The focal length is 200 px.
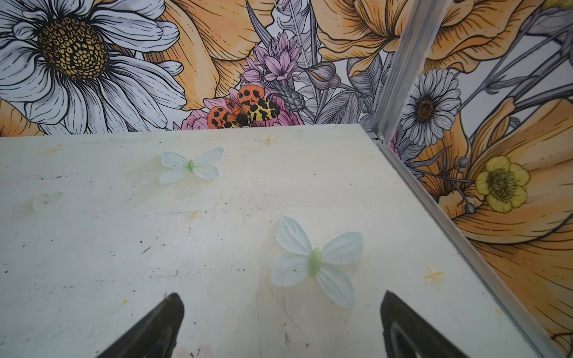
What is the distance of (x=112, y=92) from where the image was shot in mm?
367

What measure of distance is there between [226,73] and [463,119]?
0.385 m

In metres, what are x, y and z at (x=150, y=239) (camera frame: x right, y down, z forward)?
(-0.152, 0.057, 0.233)

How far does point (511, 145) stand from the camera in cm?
23.5

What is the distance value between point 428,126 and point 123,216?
48.3 cm

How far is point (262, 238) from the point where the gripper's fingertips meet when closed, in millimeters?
142

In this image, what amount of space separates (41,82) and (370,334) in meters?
0.595

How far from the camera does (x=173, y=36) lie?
324 millimetres

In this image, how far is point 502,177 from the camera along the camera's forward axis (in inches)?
9.65

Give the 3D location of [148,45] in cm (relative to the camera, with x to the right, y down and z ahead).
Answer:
(-21.8, -21.7, 32.9)

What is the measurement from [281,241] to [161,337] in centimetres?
16.2

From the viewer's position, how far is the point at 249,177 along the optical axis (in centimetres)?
30.7

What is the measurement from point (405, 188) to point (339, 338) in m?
0.217

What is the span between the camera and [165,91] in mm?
375

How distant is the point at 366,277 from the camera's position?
0.675ft

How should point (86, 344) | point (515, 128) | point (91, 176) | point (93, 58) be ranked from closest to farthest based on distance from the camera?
point (86, 344) → point (515, 128) → point (91, 176) → point (93, 58)

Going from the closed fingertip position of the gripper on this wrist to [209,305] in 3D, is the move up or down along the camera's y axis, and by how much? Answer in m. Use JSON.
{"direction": "down", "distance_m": 0.052}

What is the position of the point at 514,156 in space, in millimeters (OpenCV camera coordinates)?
(270, -33, 233)

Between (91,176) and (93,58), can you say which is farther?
(93,58)

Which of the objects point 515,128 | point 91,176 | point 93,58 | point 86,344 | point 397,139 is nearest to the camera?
point 86,344

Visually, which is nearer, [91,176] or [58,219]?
[58,219]

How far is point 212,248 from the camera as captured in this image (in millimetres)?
226

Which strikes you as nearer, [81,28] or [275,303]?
[275,303]

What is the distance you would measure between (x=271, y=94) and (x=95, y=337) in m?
0.395

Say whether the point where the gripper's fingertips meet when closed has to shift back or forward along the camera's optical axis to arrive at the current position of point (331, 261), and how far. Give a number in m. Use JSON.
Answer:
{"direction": "forward", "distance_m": 0.122}

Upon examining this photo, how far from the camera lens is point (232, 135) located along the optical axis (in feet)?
1.278

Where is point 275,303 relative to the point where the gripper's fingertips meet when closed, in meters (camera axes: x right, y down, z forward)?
(-0.004, 0.052, 0.094)
